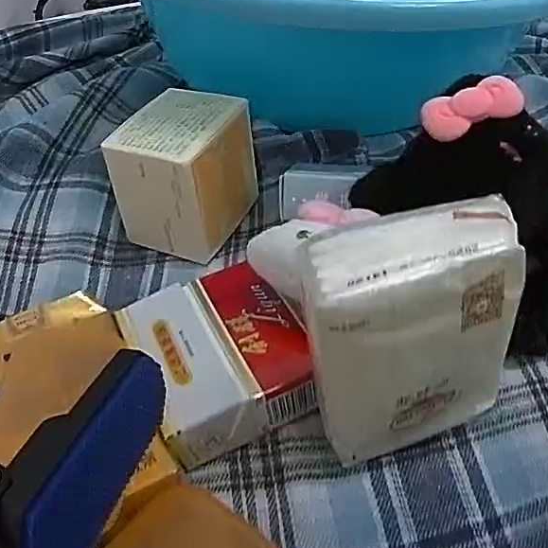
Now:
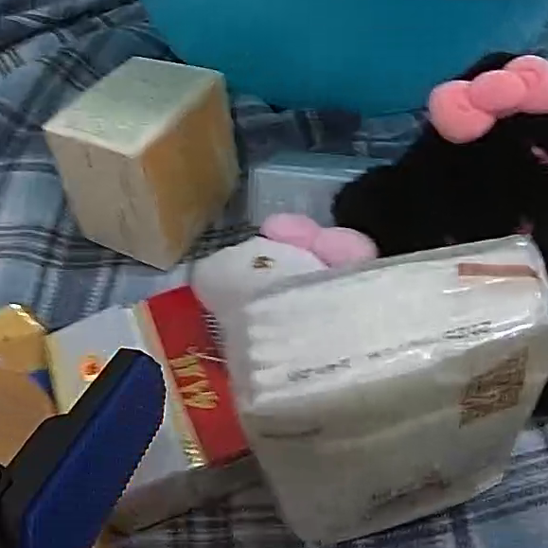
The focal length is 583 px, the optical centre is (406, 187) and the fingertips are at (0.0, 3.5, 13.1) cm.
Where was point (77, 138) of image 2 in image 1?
[131, 152]
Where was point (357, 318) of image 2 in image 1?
[388, 245]
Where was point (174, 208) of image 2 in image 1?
[214, 210]
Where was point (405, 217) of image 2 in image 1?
[406, 199]
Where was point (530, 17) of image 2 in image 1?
[495, 47]
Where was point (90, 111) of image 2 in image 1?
[140, 130]
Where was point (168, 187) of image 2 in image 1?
[210, 191]
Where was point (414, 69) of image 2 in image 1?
[399, 95]
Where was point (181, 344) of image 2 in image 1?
[234, 309]
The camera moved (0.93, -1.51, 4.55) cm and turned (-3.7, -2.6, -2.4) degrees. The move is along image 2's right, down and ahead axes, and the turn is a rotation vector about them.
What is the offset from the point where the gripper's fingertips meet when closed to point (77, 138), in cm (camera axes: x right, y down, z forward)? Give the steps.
Match in image 1: (131, 152)
Lens distortion: too large to triangulate
Depth by eye ≈ 15.8 cm
Right of the camera ≈ -10.1 cm
Down from the camera ≈ -1.5 cm
From the fingertips = (right, down, depth) - fingertips = (-10.1, -1.5, 15.8) - (0.0, 3.5, 13.1) = (-10.1, -5.0, 2.7) cm
Between the fingers? no
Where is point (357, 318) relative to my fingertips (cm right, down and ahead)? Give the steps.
Match in image 1: (388, 245)
Lens distortion: small
Without the rotation = (388, 245) rotated by (3.7, 2.6, 2.4) degrees = (413, 207)
Disparity in y = 207 - 318 = -111 px
Pixels from centre = 207 - 187 = 20 px
Depth = (focal length · move down - pixels from centre · move ahead) / disparity = (583 · (-1.51) - 20 · 4.55) / (-111) = (-880.33 - 91) / (-111) = -971.33 / (-111) = 8.8 cm
Right of the camera = (x - centre x) · depth / focal length = (357 - 406) · 8.8 / 583 = -0.7 cm
Down from the camera = (y - centre y) · depth / focal length = (318 - 187) · 8.8 / 583 = 2.0 cm
From the fingertips = (right, down, depth) - fingertips = (-0.7, 2.0, 8.8) - (0.0, 3.5, 13.1) = (-0.7, -1.5, -4.3) cm
Between the fingers? no
